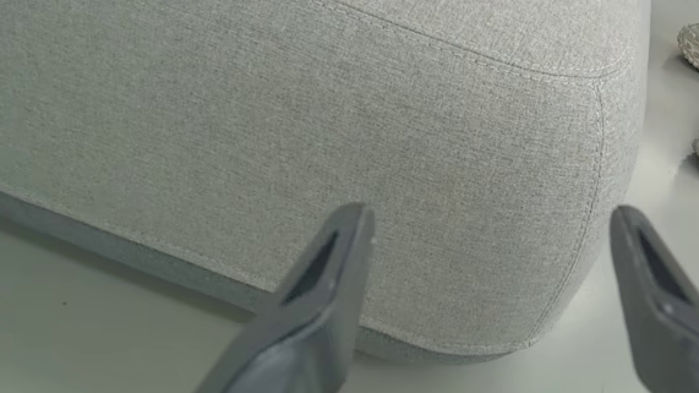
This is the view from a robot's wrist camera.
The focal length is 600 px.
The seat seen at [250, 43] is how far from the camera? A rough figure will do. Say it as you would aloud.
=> thirty-four centimetres
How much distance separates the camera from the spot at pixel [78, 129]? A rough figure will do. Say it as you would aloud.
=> forty-one centimetres
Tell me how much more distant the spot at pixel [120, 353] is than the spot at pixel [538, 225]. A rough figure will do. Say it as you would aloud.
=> seventeen centimetres
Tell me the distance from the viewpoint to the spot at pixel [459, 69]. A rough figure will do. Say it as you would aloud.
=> thirty-two centimetres
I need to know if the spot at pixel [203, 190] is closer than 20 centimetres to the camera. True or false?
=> false
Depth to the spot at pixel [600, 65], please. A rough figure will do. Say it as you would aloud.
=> thirty-three centimetres
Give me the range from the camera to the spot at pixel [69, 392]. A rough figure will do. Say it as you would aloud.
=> forty-eight centimetres
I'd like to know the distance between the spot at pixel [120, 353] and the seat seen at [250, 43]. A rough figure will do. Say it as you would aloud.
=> thirty centimetres
